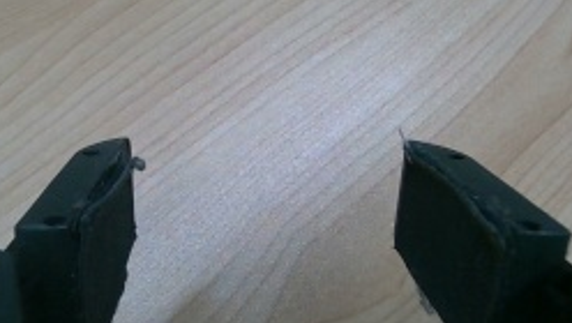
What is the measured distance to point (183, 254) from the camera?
0.128 metres

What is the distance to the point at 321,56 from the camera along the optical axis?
0.164m

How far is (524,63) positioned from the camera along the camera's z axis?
0.536ft

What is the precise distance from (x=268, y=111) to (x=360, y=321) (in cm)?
6.5

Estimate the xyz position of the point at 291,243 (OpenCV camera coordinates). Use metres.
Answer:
(0.001, 0.021, 0.130)

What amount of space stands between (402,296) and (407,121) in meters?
0.052

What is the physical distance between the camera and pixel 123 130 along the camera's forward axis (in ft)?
0.483

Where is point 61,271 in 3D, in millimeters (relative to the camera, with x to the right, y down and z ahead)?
(-32, 15, 67)

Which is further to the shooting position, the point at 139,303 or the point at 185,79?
the point at 185,79

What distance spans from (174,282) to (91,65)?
81 mm

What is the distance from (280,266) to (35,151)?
8.1 cm

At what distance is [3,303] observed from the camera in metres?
0.057

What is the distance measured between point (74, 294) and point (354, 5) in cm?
14.0

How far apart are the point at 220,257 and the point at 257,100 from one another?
0.051 metres

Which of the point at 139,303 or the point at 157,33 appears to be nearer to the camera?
the point at 139,303

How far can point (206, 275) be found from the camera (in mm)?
125

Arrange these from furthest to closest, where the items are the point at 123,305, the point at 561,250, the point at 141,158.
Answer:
the point at 141,158, the point at 123,305, the point at 561,250

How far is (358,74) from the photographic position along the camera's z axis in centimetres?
16.0

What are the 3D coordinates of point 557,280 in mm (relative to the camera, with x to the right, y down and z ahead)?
(37, 16, 74)

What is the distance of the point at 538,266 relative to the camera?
73mm

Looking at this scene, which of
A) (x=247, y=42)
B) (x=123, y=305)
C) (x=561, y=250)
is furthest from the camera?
(x=247, y=42)

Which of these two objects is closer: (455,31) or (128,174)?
(128,174)

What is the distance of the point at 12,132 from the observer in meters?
0.145
